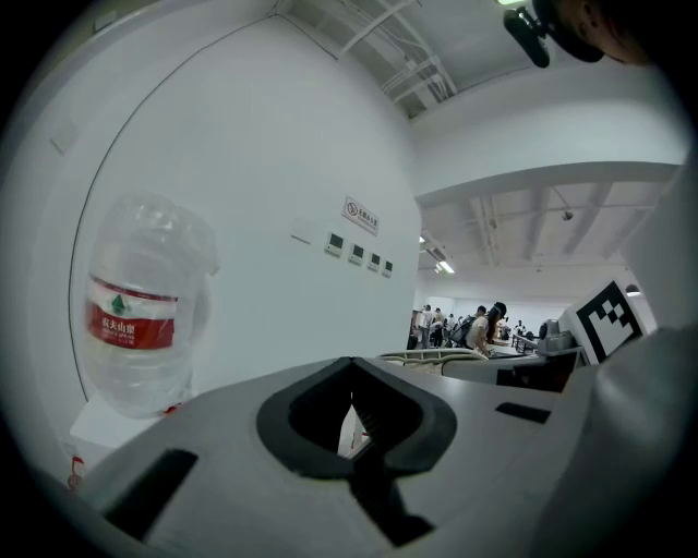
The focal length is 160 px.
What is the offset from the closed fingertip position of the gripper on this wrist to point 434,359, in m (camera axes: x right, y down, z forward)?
(0.084, 0.034, 0.045)

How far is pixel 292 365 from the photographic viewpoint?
22.56 inches

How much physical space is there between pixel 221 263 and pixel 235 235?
9.6 cm

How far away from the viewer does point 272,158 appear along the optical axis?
1.706 feet

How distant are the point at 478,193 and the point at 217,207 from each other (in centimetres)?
159.6

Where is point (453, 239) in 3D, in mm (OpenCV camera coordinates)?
(2696, -1013, 3797)

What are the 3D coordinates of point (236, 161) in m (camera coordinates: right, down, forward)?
(-0.391, -0.405, 0.435)

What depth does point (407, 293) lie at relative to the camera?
1.116m

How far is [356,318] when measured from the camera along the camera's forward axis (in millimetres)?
796

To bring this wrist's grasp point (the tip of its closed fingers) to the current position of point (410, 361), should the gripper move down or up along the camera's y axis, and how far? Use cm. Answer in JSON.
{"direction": "down", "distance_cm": 4.1}

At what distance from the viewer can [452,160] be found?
3.498 ft

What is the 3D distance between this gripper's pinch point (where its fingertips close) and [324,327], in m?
0.598

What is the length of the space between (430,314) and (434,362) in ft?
17.526

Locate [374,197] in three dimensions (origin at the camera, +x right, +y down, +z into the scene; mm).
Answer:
(151, -475, 907)

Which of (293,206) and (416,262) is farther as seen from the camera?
(416,262)

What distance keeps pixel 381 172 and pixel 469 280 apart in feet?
17.382

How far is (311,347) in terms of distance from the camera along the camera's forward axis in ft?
2.071

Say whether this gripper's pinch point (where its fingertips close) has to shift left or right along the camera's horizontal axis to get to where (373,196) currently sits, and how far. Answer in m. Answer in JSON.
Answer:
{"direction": "right", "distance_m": 0.136}

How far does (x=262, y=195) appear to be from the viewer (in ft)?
1.666

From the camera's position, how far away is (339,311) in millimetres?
730

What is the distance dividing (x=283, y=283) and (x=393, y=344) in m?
0.797

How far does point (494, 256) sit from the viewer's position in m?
3.946

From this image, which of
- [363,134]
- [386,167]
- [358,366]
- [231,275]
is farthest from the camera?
[386,167]

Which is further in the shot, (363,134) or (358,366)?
(363,134)

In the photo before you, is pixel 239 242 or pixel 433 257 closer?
pixel 239 242

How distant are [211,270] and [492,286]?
622.4 centimetres

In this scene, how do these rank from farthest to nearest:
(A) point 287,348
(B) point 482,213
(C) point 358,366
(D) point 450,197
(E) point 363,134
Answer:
1. (B) point 482,213
2. (D) point 450,197
3. (E) point 363,134
4. (A) point 287,348
5. (C) point 358,366
